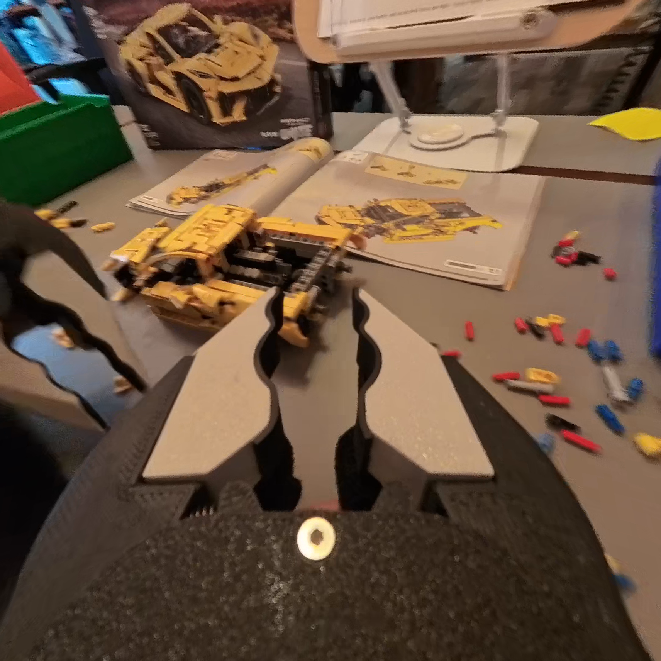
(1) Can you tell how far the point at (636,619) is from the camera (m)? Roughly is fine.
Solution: It's about 0.13 metres away.
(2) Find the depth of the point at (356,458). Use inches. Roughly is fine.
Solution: Estimated at 7 inches.
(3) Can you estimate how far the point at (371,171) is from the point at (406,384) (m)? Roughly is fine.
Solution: Approximately 0.38 metres.
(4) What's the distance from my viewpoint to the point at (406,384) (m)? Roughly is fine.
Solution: Around 0.08 metres.
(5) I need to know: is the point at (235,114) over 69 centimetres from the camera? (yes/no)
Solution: No.
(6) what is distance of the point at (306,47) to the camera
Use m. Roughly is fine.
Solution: 0.37 metres.
